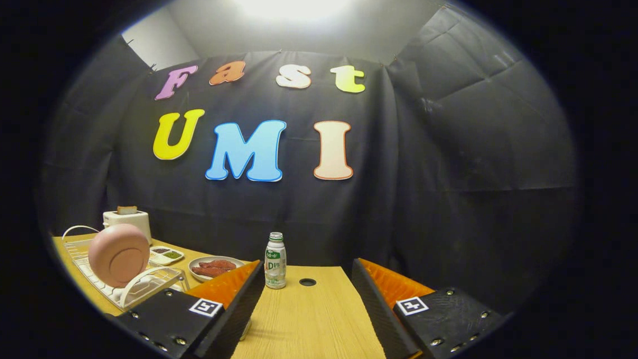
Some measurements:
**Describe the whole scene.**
A wide-angle view shows a two-fingered gripper reaching over a light wooden table, with a bottle, a bowl, a pink round object in a rack and a white toaster on it. Behind the table hangs a dark curtain with colourful letters spelling "Fast UMI".

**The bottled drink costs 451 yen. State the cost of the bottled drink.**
The bottled drink costs 451 yen.

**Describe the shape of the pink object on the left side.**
Round, like a disc

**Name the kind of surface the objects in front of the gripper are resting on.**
A light wooden tabletop

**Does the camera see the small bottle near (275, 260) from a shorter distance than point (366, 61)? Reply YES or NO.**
YES

